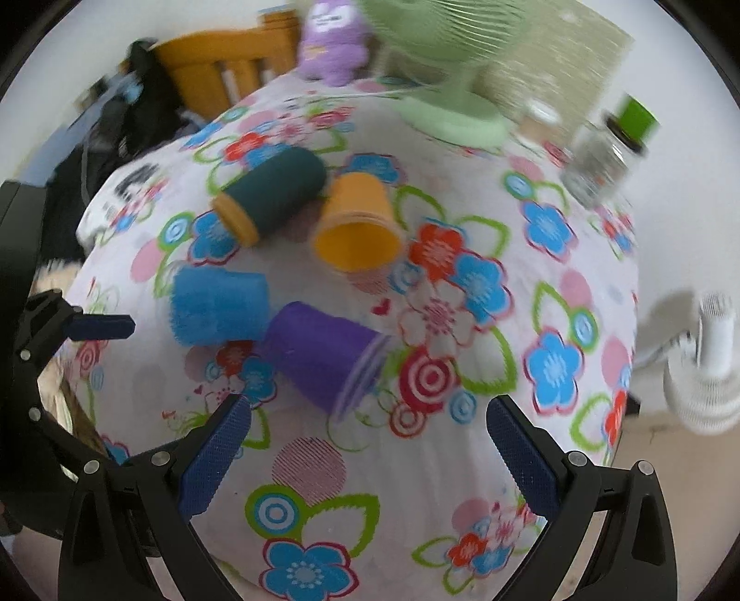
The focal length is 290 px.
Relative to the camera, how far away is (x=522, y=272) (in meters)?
0.262

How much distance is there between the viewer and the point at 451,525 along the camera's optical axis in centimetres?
18.5

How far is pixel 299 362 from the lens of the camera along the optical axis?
17.2 centimetres

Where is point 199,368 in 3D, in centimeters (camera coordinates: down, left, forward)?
(4.7, 15.3, 22.4)

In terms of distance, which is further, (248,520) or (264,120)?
(264,120)

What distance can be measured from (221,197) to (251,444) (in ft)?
0.711

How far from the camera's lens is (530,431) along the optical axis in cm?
7.9

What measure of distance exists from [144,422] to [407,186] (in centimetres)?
37.6

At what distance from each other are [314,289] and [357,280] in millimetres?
40

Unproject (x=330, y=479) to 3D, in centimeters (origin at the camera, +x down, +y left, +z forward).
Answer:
(12.9, 3.0, 19.9)

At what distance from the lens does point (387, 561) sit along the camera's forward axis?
17.3 centimetres

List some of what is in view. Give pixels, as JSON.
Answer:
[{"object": "green lid", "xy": [638, 120]}, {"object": "purple plush toy", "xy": [331, 46]}]

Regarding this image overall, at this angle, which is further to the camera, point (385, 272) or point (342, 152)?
point (342, 152)

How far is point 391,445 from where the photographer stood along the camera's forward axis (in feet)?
0.685

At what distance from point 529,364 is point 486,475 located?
10.7 cm

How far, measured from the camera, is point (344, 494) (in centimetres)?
19.5

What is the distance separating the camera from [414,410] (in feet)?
0.716

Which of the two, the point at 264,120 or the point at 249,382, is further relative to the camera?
the point at 264,120
